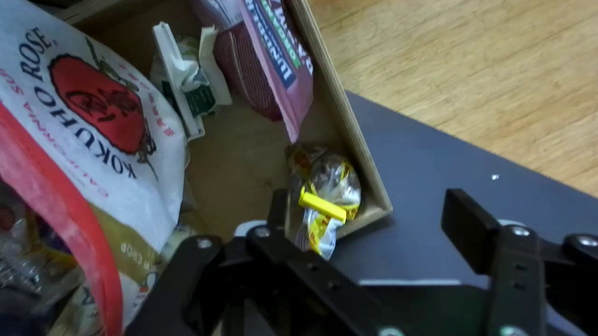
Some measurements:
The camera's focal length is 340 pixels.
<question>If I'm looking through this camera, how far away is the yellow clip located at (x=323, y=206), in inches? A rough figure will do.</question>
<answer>The yellow clip located at (x=323, y=206) sits about 15 inches away.</answer>
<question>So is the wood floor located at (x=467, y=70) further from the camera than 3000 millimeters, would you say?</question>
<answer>No</answer>
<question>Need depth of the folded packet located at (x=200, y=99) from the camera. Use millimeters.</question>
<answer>I'd estimate 307 millimeters.</answer>
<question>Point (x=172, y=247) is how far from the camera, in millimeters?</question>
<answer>About 369 millimeters from the camera.</answer>
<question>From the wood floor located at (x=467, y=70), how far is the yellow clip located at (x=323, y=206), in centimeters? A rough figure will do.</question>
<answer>That's roughly 125 centimeters.</answer>
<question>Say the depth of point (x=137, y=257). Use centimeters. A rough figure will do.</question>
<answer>I'd estimate 19 centimeters.</answer>
